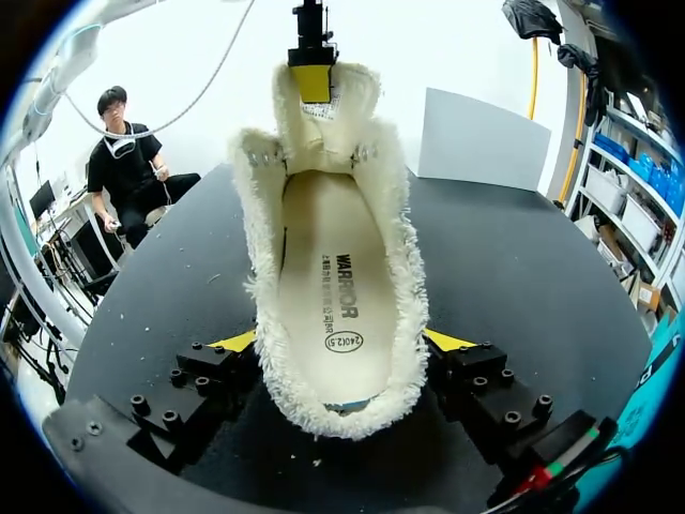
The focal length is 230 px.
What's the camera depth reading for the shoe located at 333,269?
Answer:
Close to 0.129 m.
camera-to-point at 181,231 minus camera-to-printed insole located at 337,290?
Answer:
My estimate is 0.093 m.
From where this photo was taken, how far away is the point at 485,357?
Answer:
The camera is 0.065 m from the point at 485,357.
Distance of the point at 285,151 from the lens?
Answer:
It's about 0.146 m away.
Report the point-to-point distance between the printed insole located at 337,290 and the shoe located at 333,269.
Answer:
Straight line: 0.014 m.
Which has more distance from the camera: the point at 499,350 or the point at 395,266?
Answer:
I think the point at 395,266.
